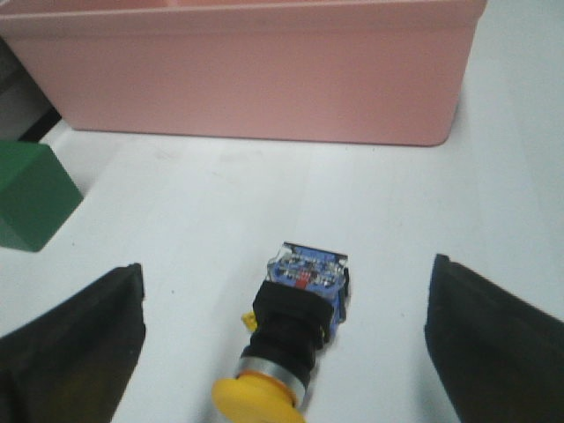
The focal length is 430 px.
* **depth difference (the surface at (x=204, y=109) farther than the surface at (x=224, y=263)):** 6.1 centimetres
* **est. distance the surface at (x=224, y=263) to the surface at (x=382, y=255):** 8.6 centimetres
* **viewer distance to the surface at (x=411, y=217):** 24.5 centimetres
